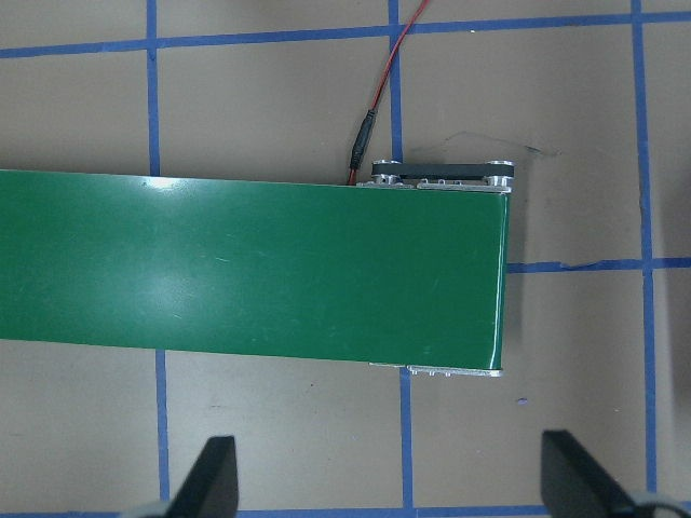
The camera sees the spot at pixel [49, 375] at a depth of 51.0 cm.
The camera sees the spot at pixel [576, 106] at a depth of 48.9 cm.
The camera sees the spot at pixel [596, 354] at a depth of 49.3 cm.
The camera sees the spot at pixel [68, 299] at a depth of 43.8 cm.
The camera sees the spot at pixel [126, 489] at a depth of 51.0 cm.
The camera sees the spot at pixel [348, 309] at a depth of 43.4 cm.
